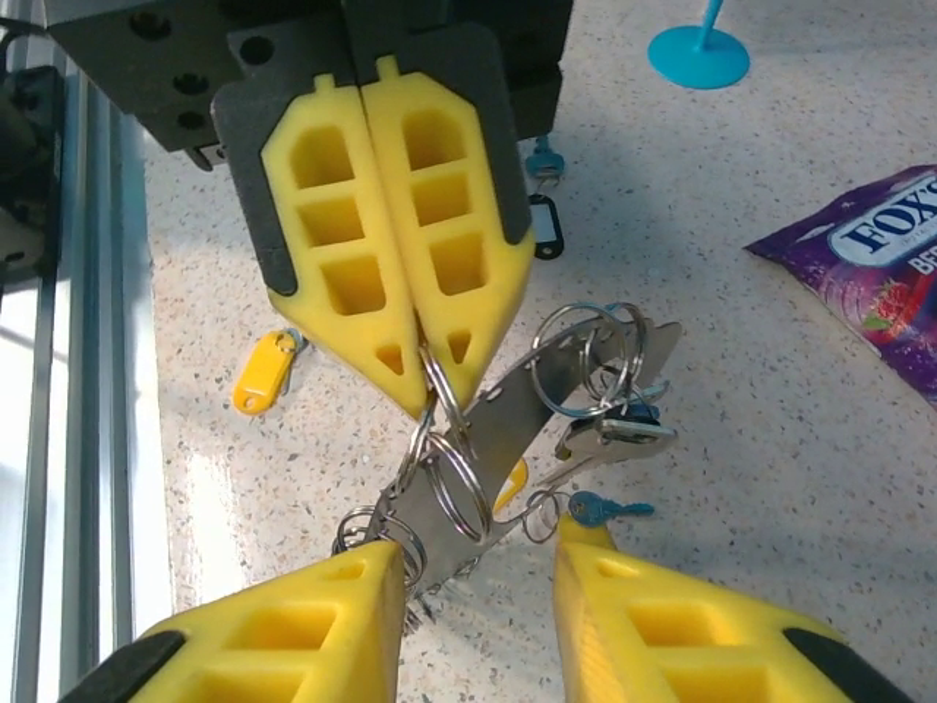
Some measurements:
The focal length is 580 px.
If the image were wrongly displayed as its mirror image, which way would one look from the black tag seen at 546,227 to find the yellow-tagged key seen at 264,371, left or right?
Right.
If paint floods the photo upward from the bottom, does the yellow-tagged key seen at 264,371 stay clear of it longer than the black tag seen at 546,227?
No.
Which direction, as seen by the camera, would carry the yellow-tagged key seen at 264,371 away from the black tag seen at 546,227 rather than toward it: right or left?
Left.
Compared with the black tag seen at 546,227, does the yellow-tagged key seen at 264,371 have more room between it and the photo's top edge?
Yes.
